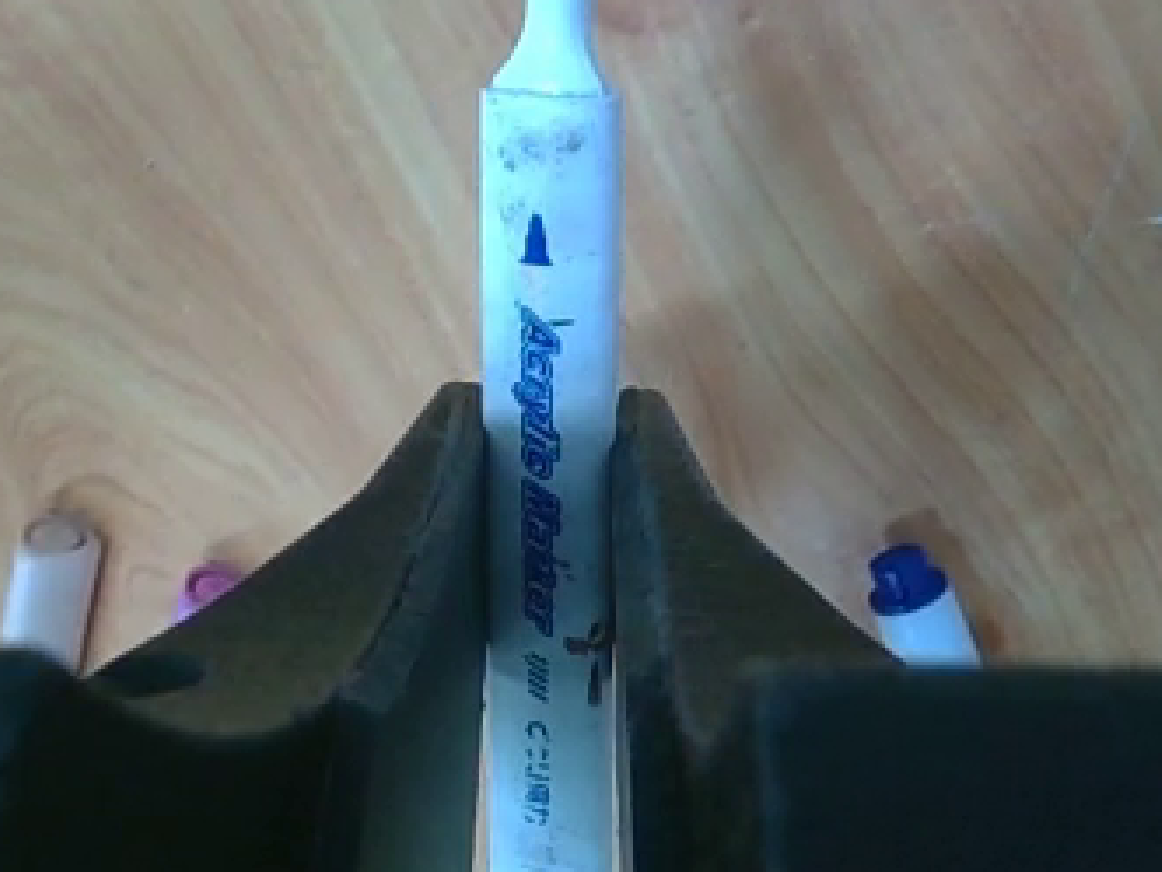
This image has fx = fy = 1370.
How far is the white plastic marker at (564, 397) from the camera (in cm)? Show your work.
Actual span ~ 1.2 cm
Endpoints: (484, 397), (614, 397)
Span in the image = 614 - 484 = 130 px
Distance = focal length * actual span / span in the image = 1370 * 1.2 / 130 = 12.6 cm
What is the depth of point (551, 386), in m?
0.12
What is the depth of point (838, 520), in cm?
16.9
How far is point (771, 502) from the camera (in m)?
0.17
